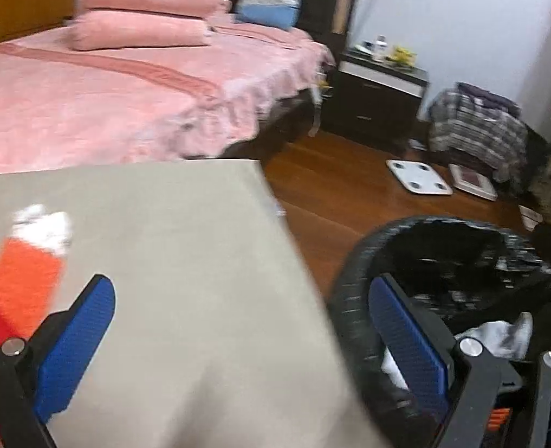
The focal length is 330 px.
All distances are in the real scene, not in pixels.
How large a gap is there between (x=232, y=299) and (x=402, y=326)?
0.705 ft

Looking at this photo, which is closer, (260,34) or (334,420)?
(334,420)

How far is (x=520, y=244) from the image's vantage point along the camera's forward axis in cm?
36.8

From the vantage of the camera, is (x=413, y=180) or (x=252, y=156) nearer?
(x=252, y=156)

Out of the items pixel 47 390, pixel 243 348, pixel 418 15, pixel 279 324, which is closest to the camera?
pixel 47 390

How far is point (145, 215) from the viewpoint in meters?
0.350

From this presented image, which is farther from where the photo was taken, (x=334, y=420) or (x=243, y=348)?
(x=243, y=348)

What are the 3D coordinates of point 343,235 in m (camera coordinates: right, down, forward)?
(0.245, 0.044, 1.192)

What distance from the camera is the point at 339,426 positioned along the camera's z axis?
0.209 meters

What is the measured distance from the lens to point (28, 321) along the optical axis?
0.667 feet

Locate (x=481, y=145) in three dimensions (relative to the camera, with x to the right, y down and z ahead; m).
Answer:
(1.205, -0.415, 1.618)

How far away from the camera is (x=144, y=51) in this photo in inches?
43.18

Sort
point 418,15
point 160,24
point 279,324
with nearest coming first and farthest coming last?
point 279,324 → point 160,24 → point 418,15

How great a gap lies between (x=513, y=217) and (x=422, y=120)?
0.824 metres

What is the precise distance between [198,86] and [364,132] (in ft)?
3.832

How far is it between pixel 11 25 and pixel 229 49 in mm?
2555

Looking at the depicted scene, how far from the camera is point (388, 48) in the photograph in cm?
178.1

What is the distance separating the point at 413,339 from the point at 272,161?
1.458m

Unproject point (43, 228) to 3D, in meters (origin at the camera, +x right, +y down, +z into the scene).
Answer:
(-0.216, 0.010, 0.257)

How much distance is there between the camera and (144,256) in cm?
30.4

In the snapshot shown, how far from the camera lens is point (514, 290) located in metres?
0.361

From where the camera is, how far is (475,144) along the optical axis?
1.633 metres

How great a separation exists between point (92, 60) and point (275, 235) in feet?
3.423
